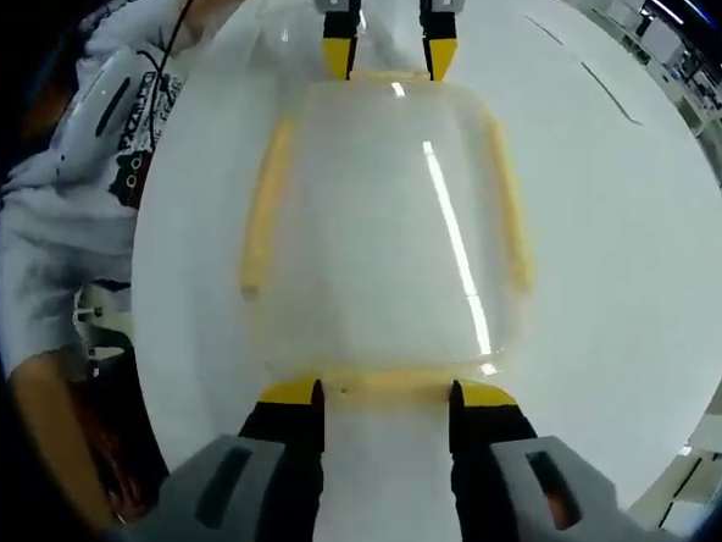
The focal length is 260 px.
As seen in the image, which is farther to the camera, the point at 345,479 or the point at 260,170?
the point at 260,170

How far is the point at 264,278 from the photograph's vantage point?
139 mm

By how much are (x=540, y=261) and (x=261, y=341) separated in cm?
16.7

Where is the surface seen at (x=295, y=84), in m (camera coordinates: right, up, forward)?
(-0.061, 0.161, 0.176)

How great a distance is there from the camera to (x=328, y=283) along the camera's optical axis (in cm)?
13.5

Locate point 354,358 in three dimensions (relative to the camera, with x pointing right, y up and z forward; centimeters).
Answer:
(-0.4, -4.4, 12.5)

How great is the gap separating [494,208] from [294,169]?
0.415 feet

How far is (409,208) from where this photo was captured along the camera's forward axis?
13.9 cm

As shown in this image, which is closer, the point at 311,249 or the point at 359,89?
the point at 311,249

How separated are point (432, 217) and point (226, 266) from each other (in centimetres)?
12.6

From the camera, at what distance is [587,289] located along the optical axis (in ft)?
0.384

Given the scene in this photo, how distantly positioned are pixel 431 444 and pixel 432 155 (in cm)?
17.0

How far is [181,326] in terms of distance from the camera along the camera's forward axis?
0.140 metres

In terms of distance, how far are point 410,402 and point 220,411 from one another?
116 millimetres

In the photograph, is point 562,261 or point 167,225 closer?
point 562,261

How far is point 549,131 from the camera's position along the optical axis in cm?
14.5

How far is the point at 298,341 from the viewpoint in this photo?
0.426 feet

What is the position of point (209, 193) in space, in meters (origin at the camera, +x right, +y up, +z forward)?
(-0.112, 0.056, 0.158)

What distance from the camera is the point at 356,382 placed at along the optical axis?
0.401 feet

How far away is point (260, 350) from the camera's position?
13.1 centimetres

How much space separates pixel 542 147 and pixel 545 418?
18.9 centimetres
